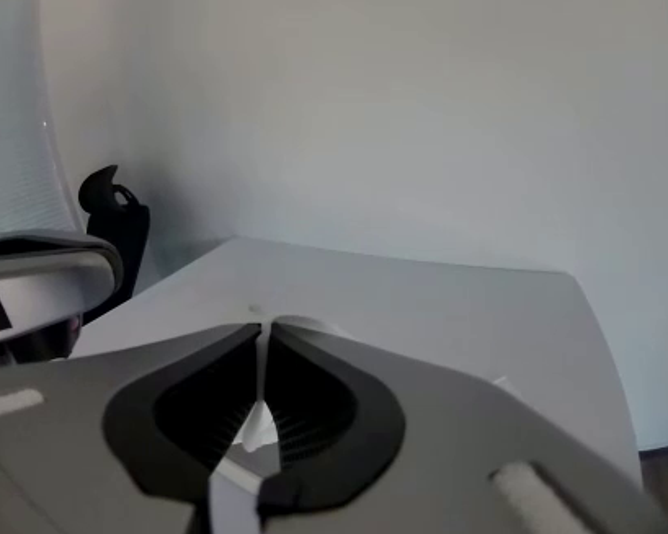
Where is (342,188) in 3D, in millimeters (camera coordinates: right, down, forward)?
(21, -158, 494)

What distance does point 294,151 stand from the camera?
0.477m

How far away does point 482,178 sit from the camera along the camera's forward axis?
0.397m

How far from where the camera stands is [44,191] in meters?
0.523

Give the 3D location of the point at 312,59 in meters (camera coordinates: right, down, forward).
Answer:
(-0.017, -0.380, 0.358)

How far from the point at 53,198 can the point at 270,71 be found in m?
1.052

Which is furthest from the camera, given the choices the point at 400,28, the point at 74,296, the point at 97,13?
the point at 97,13

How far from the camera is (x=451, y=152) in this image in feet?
1.282

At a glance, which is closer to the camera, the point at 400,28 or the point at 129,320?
the point at 400,28

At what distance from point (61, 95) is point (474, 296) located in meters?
1.499

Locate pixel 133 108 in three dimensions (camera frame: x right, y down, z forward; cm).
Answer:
(-70.0, -54.5, 55.6)

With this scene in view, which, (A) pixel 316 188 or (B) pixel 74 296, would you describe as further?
(A) pixel 316 188

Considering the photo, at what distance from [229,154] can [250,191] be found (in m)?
0.115

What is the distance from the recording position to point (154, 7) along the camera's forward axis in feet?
1.067

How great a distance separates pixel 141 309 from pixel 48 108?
1009 mm

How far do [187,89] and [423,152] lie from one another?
0.612 metres

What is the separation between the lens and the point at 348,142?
43.6 cm

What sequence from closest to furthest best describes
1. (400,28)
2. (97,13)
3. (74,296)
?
(74,296) < (400,28) < (97,13)

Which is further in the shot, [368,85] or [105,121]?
[105,121]

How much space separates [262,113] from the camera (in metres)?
0.449

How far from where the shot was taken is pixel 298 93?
15.95 inches

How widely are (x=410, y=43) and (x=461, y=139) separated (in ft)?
0.584

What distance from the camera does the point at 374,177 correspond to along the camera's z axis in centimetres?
46.0
